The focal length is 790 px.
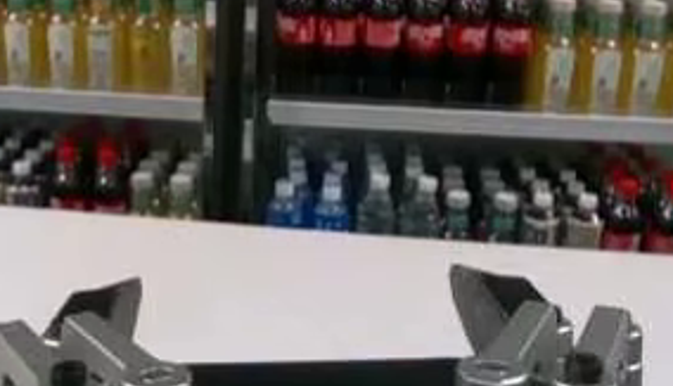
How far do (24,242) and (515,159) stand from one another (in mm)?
1143

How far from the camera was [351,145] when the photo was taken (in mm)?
1549

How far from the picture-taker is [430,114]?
1.299 metres

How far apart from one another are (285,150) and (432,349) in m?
1.077

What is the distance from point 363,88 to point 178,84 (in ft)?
1.031

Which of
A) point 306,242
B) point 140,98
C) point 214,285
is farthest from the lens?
point 140,98

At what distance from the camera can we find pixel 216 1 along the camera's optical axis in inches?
46.08

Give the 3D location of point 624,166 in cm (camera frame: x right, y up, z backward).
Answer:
(51.4, 5.0, -144.9)

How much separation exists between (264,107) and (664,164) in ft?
2.434

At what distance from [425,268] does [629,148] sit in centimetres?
107.6

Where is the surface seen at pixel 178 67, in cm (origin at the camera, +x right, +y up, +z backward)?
(-26.9, 21.3, -130.8)

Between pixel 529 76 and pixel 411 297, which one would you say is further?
pixel 529 76

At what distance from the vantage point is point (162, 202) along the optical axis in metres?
1.396

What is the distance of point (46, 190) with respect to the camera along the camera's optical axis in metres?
1.370

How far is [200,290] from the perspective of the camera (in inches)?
20.34

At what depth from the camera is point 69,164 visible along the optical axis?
1.366 metres

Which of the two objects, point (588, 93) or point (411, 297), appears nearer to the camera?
point (411, 297)

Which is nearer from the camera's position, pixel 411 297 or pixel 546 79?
pixel 411 297

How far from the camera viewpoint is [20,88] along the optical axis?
130.5 centimetres

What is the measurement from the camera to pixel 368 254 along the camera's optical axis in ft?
1.925

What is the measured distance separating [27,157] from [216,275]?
3.315 feet

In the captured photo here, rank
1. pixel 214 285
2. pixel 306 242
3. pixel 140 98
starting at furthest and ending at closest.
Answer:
pixel 140 98
pixel 306 242
pixel 214 285

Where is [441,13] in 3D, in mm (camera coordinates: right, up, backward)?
(173, 299, -1296)
